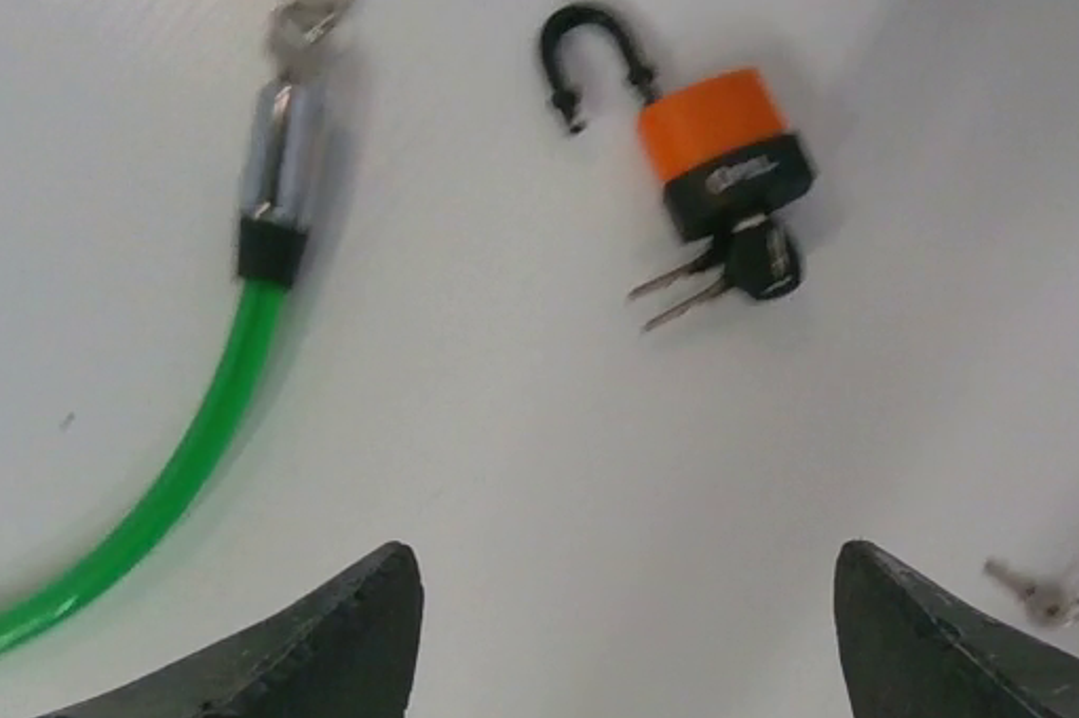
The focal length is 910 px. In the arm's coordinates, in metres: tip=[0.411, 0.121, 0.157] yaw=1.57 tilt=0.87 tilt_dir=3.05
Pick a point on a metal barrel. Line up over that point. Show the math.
Metal barrel: pixel (279, 165)
Going straight down, the gripper lands at: (582, 498)
Gap right in the picture ≈ -0.089 m
Gap up in the picture ≈ 0.101 m
Picture right, in the arm's axes = (cos(yaw), sin(yaw)) = (cos(1.57), sin(1.57)) = (0.001, 1.000)
Picture up, in the arm's axes = (-sin(yaw), cos(yaw)) = (-1.000, 0.001)
Move = gap right · picture right + gap up · picture up = -0.089 · (0.001, 1.000) + 0.101 · (-1.000, 0.001) = (-0.101, -0.089) m
Target = tip + move = (0.411, 0.121) + (-0.101, -0.089) = (0.310, 0.032) m
Length of the move = √((-0.101)² + (-0.089)²) = 0.135 m
Already lined up (within 0.02 m)? 0.135 ≥ 0.02, so no
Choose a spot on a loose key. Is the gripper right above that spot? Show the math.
Loose key: pixel (1039, 590)
Going straight down, the gripper lands at: (582, 498)
Gap right in the picture ≈ 0.160 m
Gap up in the picture ≈ -0.036 m
Picture right, in the arm's axes = (cos(yaw), sin(yaw)) = (cos(1.57), sin(1.57)) = (0.001, 1.000)
Picture up, in the arm's axes = (-sin(yaw), cos(yaw)) = (-1.000, 0.001)
Move = gap right · picture right + gap up · picture up = 0.160 · (0.001, 1.000) + (-0.036) · (-1.000, 0.001) = (0.036, 0.160) m
Target = tip + move = (0.411, 0.121) + (0.036, 0.160) = (0.447, 0.281) m
Length of the move = √(0.036² + 0.160²) = 0.164 m
Lined up (within 0.02 m)? 0.164 ≥ 0.02, so no
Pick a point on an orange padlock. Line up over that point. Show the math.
Orange padlock: pixel (725, 144)
Going straight down, the gripper lands at: (582, 498)
Gap right in the picture ≈ 0.043 m
Gap up in the picture ≈ 0.108 m
Picture right, in the arm's axes = (cos(yaw), sin(yaw)) = (cos(1.57), sin(1.57)) = (0.001, 1.000)
Picture up, in the arm's axes = (-sin(yaw), cos(yaw)) = (-1.000, 0.001)
Move = gap right · picture right + gap up · picture up = 0.043 · (0.001, 1.000) + 0.108 · (-1.000, 0.001) = (-0.108, 0.043) m
Target = tip + move = (0.411, 0.121) + (-0.108, 0.043) = (0.303, 0.164) m
Length of the move = √((-0.108)² + 0.043²) = 0.116 m
Already lined up (within 0.02 m)? 0.116 ≥ 0.02, so no
